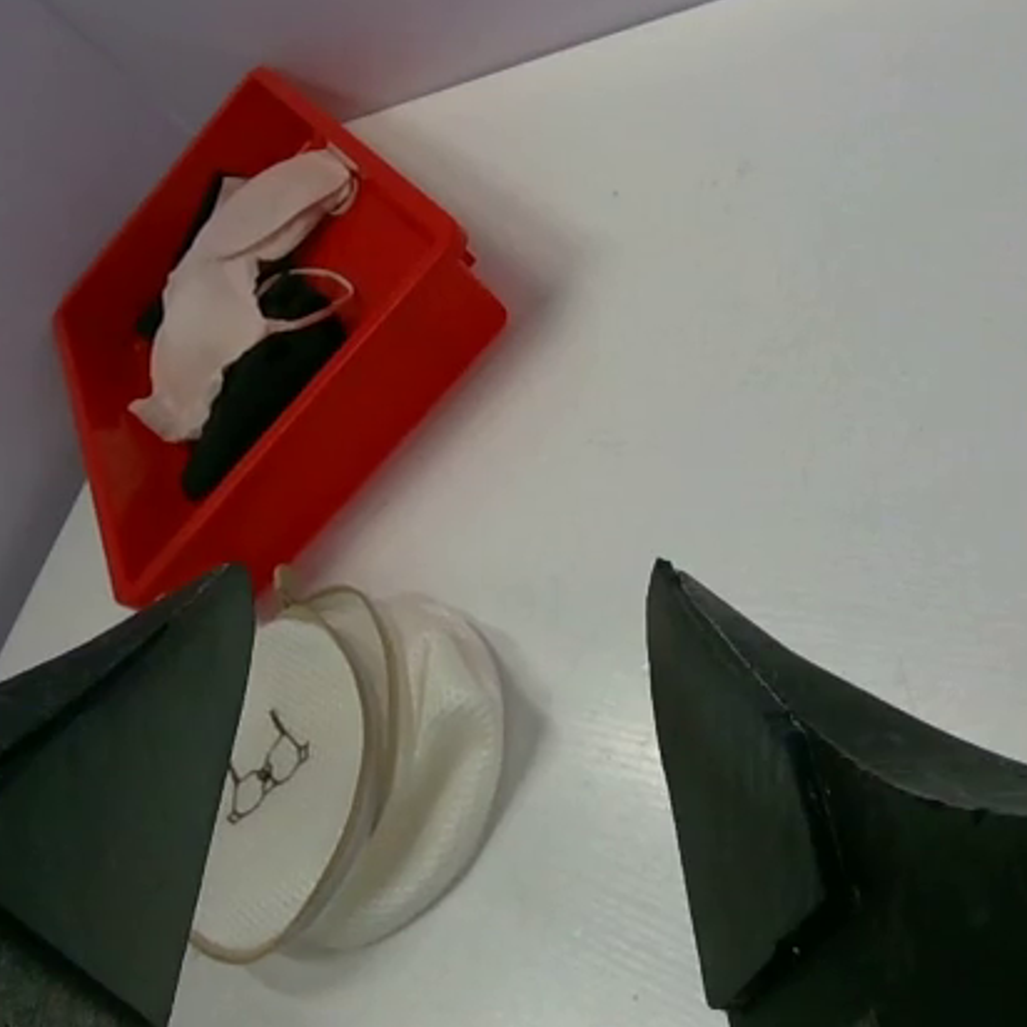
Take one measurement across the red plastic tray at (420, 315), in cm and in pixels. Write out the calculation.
Real span ≈ 28.7 cm
Edge pixels: (101, 522), (398, 176)
Span in the image = sqrt((398 - 101)^2 + (522 - 176)^2) = 456 px
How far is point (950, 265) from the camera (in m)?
0.417
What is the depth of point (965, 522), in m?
0.362
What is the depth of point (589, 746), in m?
0.417
